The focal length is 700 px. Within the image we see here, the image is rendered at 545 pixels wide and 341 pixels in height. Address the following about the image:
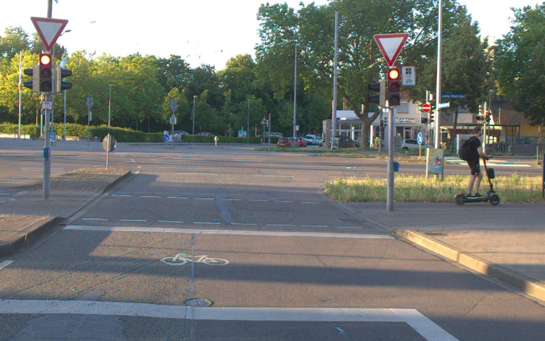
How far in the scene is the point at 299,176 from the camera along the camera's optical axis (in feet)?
87.9

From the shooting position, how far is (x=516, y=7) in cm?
7621

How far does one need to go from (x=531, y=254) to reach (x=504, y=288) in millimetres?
1801

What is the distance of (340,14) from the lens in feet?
217

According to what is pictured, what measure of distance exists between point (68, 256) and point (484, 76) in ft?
187

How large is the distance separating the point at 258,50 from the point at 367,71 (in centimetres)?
1177

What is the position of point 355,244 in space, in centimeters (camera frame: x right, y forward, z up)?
(124, 1076, -106)

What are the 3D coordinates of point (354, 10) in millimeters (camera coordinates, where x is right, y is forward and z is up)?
(7499, 64602, 14092)

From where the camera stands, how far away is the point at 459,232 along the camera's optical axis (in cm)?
1154

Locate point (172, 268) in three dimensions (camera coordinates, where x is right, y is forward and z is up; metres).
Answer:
(-1.17, 8.12, -1.08)

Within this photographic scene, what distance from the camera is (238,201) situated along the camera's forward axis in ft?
55.2

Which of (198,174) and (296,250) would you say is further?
(198,174)

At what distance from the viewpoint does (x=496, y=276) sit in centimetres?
845

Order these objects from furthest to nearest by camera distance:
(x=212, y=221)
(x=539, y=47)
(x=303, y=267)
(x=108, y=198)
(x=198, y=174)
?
1. (x=539, y=47)
2. (x=198, y=174)
3. (x=108, y=198)
4. (x=212, y=221)
5. (x=303, y=267)

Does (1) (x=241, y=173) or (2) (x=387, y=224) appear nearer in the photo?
(2) (x=387, y=224)

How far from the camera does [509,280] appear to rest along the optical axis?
322 inches

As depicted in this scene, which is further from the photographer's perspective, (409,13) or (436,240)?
(409,13)

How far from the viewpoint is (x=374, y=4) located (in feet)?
233

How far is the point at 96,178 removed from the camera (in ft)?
67.0

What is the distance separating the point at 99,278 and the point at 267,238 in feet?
13.3

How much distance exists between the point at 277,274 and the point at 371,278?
107cm

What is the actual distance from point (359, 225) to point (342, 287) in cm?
579

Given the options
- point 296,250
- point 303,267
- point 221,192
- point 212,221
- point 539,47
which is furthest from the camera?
point 539,47
